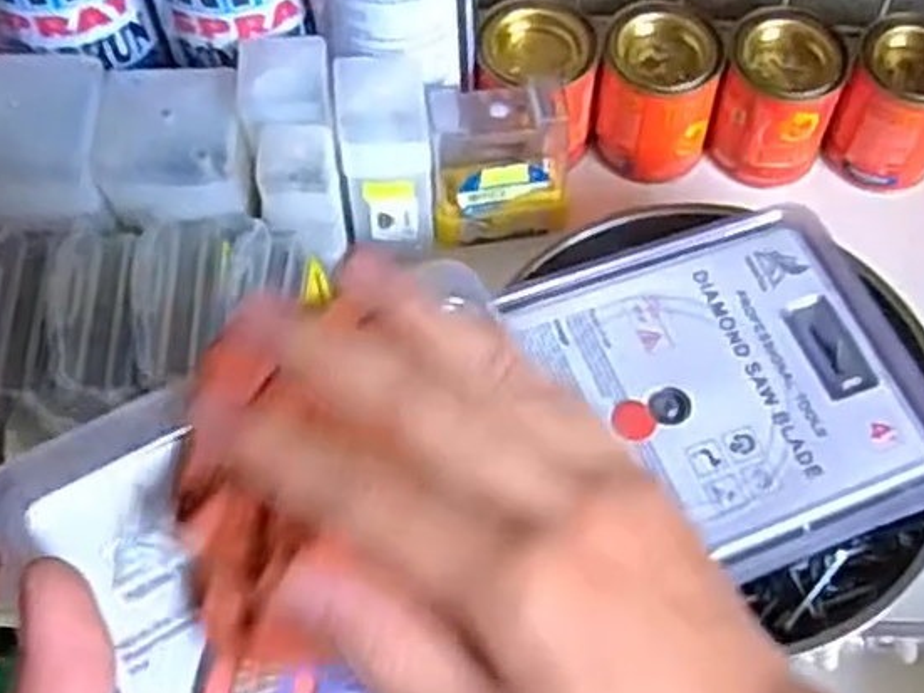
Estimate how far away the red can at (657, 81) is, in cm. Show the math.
Edge pixels: (673, 2), (637, 182)
Physical span: about 8.7 cm
Apparent span = sqrt((673 - 637)^2 + (182 - 2)^2) = 184 px
Focal length: about 1120 px
Depth = focal length * physical span / apparent span = 1120 * 8.7 / 184 = 53.0 cm
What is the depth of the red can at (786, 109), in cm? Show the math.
Edge pixels: (805, 11), (747, 185)
Physical span: about 8.7 cm
Apparent span = sqrt((805 - 747)^2 + (185 - 11)^2) = 183 px
Depth = focal length * physical span / apparent span = 1120 * 8.7 / 183 = 53.2 cm
